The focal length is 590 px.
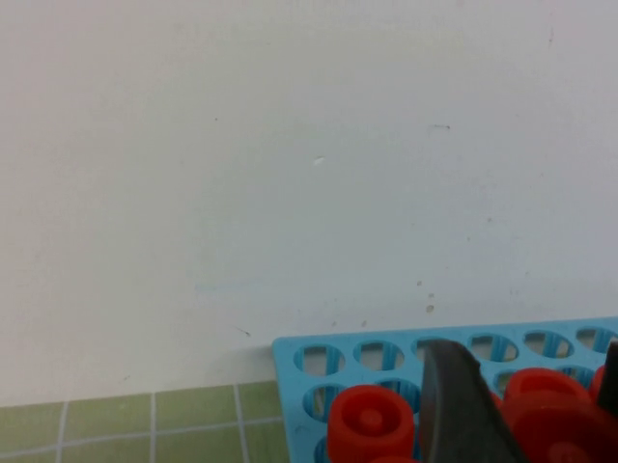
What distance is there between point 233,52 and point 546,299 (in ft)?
0.824

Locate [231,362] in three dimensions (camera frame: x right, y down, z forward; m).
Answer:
(-0.049, 0.076, 0.358)

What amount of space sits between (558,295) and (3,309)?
330 millimetres

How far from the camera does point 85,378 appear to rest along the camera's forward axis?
343 millimetres

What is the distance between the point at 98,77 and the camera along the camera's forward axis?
0.270 meters

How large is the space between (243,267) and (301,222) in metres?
0.042

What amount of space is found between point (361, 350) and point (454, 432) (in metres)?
0.257

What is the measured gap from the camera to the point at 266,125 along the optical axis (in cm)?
29.4

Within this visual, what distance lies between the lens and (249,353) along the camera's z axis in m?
0.358

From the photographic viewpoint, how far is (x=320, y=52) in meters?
0.282

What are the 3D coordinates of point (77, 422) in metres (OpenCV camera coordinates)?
(-0.131, 0.104, 0.332)

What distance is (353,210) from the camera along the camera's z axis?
12.82 inches

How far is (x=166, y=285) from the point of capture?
32.5cm

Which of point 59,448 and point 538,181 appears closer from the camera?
point 59,448

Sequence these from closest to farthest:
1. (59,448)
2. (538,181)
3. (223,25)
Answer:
(223,25)
(59,448)
(538,181)

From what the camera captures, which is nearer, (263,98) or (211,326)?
(263,98)

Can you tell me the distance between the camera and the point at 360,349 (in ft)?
1.082
